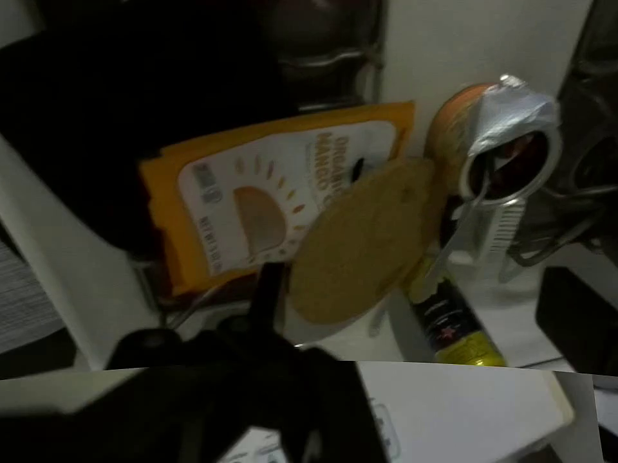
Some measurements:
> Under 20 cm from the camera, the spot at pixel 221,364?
yes
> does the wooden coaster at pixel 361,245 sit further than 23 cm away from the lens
yes
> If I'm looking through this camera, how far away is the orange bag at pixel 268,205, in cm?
32.1 cm
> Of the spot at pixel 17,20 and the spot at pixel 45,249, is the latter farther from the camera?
yes
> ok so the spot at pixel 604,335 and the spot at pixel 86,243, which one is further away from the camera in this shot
the spot at pixel 86,243
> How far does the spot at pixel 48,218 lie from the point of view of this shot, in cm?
37.1 cm
